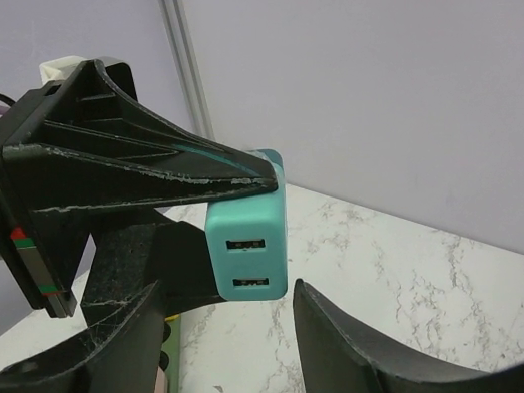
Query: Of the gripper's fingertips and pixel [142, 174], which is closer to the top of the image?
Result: pixel [142, 174]
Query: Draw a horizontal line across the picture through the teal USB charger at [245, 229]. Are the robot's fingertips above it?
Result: no
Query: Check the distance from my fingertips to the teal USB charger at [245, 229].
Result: ~0.035 m
